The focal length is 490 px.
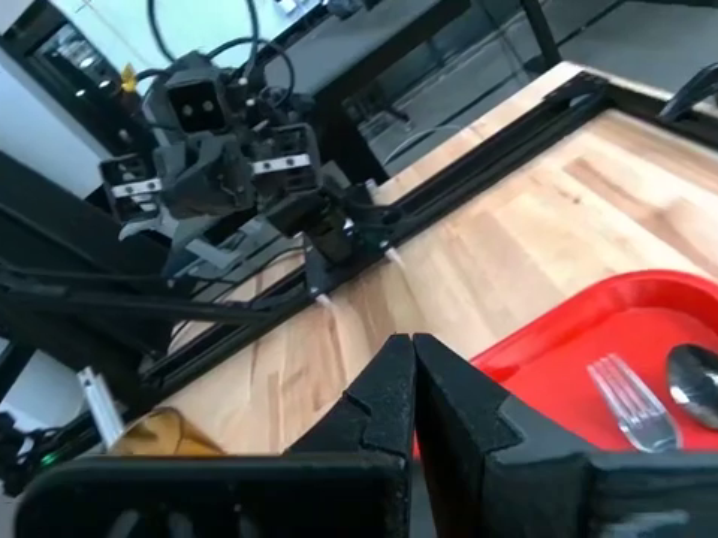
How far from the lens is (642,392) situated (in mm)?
313

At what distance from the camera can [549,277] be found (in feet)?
1.46

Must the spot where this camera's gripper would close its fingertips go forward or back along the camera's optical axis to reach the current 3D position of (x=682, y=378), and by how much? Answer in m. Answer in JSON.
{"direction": "forward", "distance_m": 0.185}

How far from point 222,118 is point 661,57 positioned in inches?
94.67

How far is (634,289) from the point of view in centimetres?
36.2

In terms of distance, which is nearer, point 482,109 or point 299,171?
point 299,171

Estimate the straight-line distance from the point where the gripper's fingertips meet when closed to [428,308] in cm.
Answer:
40.7

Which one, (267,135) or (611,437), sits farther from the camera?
(267,135)

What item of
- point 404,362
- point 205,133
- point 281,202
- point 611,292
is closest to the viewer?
point 404,362

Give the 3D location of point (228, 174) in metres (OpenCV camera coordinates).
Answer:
(-0.105, -0.076, 0.391)

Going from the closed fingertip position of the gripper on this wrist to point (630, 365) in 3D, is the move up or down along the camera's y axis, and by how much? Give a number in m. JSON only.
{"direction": "down", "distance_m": 0.049}

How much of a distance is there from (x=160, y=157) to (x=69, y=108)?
3423 mm

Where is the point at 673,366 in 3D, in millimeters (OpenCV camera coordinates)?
(199, 62, 300)

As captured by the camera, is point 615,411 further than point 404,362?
Yes

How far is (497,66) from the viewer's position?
3035mm

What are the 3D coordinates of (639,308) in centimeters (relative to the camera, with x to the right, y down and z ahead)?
(21.4, 3.0, 36.4)

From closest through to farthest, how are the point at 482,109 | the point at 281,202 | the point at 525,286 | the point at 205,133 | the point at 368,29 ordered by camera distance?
the point at 205,133
the point at 525,286
the point at 281,202
the point at 368,29
the point at 482,109

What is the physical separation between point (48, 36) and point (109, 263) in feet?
4.88

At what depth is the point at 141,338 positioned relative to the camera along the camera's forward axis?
0.74 m

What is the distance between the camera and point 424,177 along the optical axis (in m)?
0.71

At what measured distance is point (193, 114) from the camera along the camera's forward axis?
41.0 cm

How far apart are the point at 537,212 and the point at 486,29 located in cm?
335.8

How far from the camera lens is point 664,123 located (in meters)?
0.48

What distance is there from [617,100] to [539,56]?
236.0cm

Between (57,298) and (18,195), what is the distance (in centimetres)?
270.0

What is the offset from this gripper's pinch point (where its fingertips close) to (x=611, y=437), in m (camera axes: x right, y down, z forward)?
(0.153, 0.092, 0.204)

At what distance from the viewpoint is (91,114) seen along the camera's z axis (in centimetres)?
323.5
